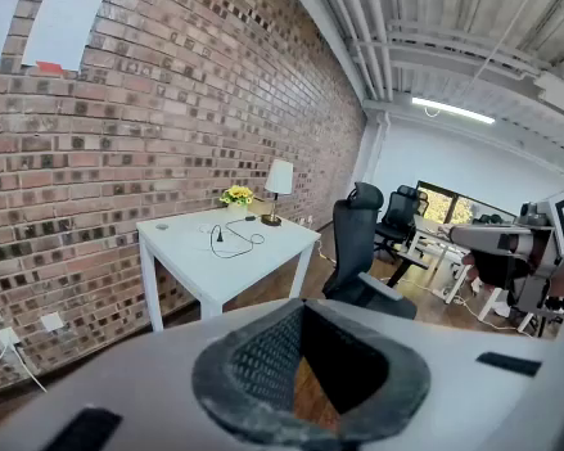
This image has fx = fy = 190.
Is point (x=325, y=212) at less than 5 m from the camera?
yes

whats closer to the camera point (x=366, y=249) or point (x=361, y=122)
point (x=366, y=249)

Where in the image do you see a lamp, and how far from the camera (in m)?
(x=279, y=184), 1.05 m

